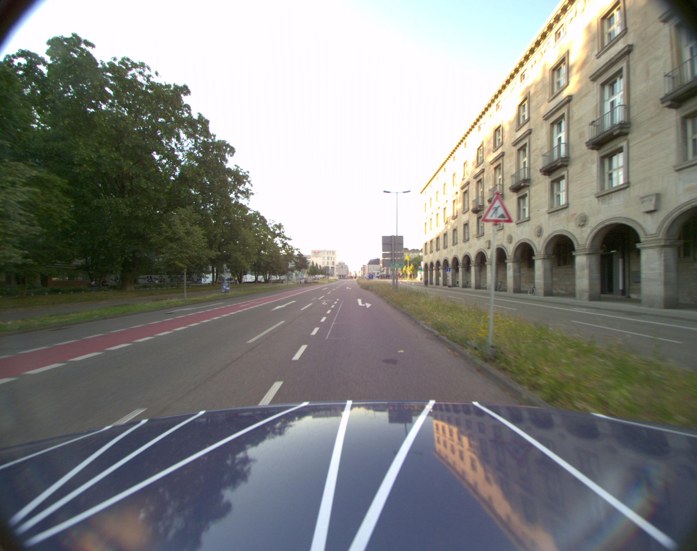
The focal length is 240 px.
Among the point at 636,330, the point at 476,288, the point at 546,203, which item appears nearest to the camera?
the point at 636,330

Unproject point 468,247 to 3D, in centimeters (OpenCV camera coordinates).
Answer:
(1535, -397, 3165)

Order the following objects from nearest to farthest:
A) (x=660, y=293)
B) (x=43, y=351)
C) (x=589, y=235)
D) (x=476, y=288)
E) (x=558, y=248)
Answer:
(x=43, y=351), (x=660, y=293), (x=589, y=235), (x=558, y=248), (x=476, y=288)

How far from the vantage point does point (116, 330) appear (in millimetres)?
8866

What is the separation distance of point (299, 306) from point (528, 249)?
24774 mm

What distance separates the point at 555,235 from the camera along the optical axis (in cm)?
1789

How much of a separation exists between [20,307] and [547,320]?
82.3 ft

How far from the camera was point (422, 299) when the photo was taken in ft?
46.1

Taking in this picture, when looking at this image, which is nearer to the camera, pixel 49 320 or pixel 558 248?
pixel 49 320

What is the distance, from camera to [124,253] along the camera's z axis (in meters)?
17.7

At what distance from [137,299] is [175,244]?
5554 millimetres

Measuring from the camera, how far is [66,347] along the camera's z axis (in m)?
6.63

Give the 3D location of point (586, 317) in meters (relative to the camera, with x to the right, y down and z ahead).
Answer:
(10.49, 1.74, 10.84)

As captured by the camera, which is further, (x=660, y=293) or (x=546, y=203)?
(x=546, y=203)

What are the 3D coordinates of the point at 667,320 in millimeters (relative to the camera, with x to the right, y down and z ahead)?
(13121, 1757, 10121)

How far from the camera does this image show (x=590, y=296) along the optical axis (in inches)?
602

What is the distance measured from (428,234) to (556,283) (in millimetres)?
28572

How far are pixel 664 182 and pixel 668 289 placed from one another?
5049 mm

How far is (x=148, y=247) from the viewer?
1897cm

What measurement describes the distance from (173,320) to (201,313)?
2.15 metres

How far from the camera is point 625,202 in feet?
43.4

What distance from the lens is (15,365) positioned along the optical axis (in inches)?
207

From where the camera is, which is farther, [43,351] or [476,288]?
[476,288]
